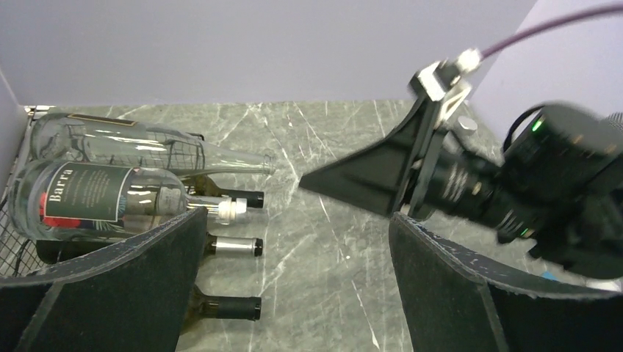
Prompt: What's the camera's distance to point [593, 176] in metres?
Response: 0.223

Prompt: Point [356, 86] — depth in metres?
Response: 0.861

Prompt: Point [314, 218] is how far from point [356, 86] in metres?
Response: 0.430

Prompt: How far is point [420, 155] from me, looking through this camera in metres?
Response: 0.239

